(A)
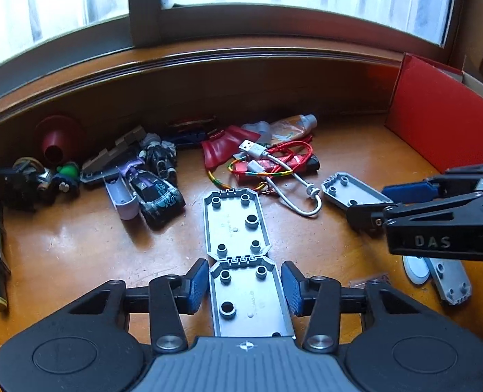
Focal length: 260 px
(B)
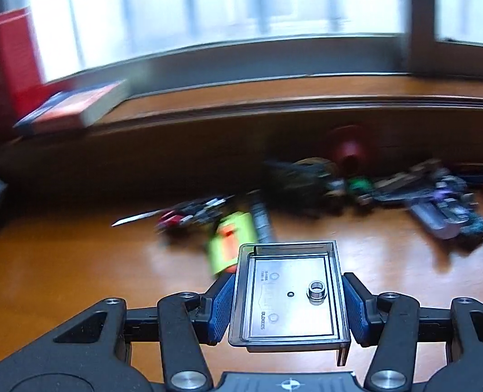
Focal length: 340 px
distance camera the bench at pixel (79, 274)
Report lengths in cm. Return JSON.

{"estimate_cm": 31.0}

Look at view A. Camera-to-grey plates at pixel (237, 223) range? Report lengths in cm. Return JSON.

{"estimate_cm": 18.8}

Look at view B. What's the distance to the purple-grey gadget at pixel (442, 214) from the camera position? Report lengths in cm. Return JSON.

{"estimate_cm": 27.6}

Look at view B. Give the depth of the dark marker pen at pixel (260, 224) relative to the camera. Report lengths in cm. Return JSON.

{"estimate_cm": 30.3}

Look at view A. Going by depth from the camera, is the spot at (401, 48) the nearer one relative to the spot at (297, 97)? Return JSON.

{"estimate": false}

